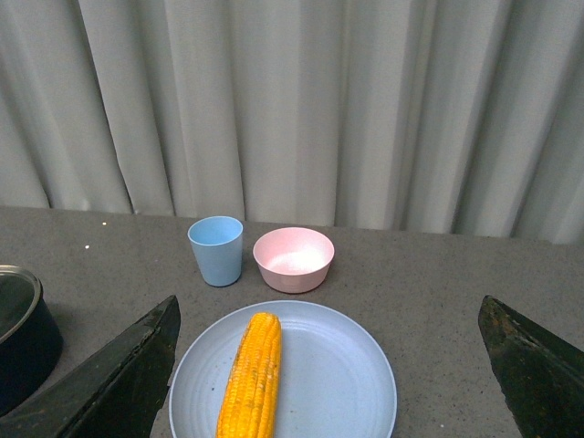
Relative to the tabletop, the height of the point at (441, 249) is 0 millimetres.
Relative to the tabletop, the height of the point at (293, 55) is 294 millimetres.
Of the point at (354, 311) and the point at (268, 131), the point at (354, 311) is lower.
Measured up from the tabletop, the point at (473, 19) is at 341 millimetres.
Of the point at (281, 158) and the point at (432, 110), the point at (432, 110) is higher.
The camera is 356 millimetres above the tabletop.
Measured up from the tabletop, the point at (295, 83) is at 256 millimetres.
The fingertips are 285 millimetres off the tabletop.
